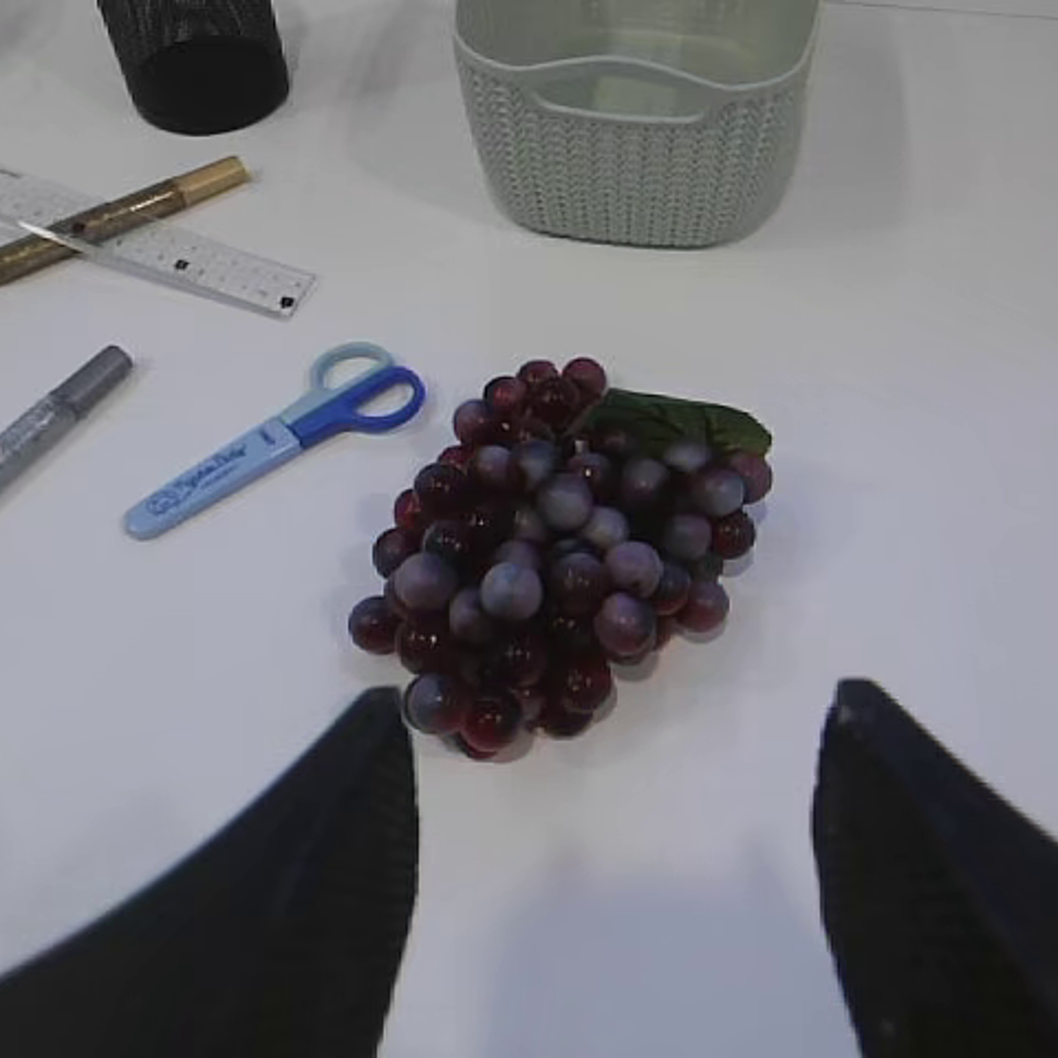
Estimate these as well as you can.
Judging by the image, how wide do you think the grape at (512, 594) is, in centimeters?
1.7 centimeters

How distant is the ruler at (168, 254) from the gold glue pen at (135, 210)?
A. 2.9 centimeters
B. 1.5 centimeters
A

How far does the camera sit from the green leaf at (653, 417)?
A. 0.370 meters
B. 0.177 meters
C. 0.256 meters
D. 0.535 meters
A

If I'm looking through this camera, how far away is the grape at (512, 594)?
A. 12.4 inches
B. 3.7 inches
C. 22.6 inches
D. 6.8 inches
A

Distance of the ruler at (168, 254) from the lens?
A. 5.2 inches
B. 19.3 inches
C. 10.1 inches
B

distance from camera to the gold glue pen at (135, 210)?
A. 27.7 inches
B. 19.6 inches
B

